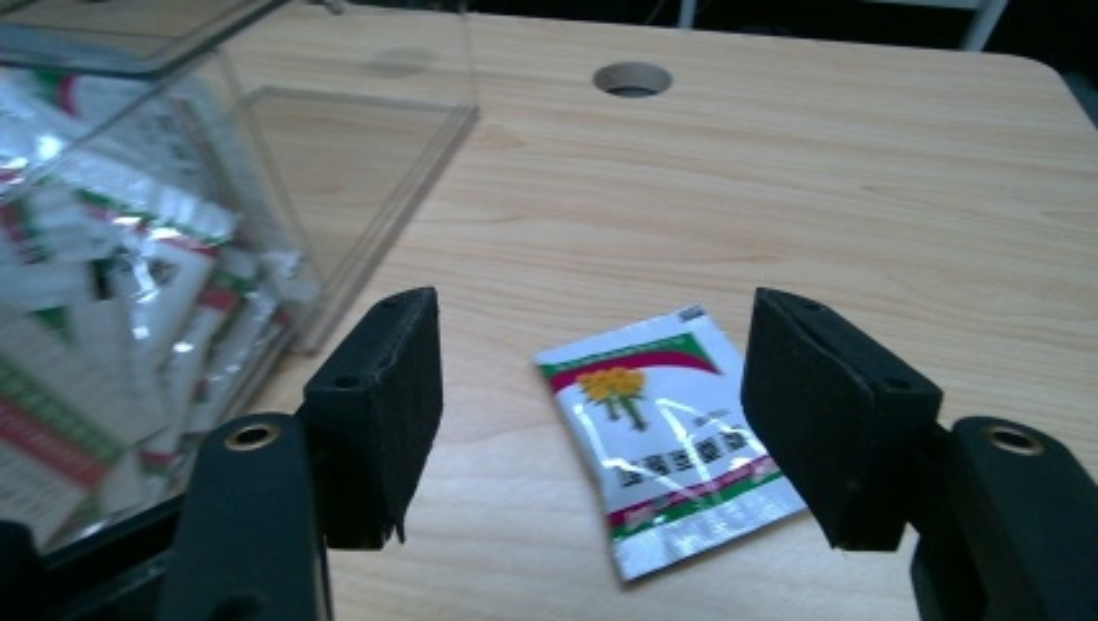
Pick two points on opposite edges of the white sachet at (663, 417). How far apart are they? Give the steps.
Real span ≈ 8.0 cm
Opposite edges: (629, 327), (713, 547)
Span in pixels = sqrt((713 - 629)^2 + (547 - 327)^2) = 235 px
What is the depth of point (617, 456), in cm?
16.9
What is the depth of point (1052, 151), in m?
0.288
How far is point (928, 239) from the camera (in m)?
0.245
